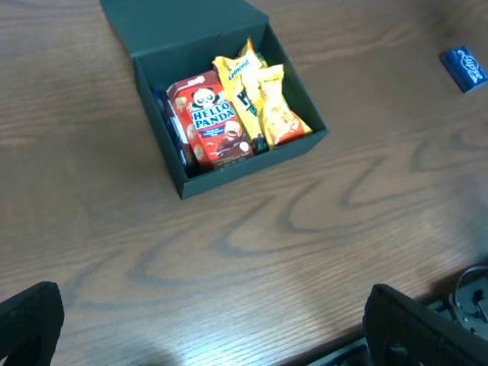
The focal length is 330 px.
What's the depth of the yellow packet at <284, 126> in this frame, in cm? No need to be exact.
Approximately 44 centimetres.
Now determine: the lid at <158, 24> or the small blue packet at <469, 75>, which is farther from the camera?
That would be the small blue packet.
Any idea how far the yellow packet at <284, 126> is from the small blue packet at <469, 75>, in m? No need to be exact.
About 0.37 metres.
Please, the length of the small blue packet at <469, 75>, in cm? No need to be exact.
Around 8 centimetres, longest side.
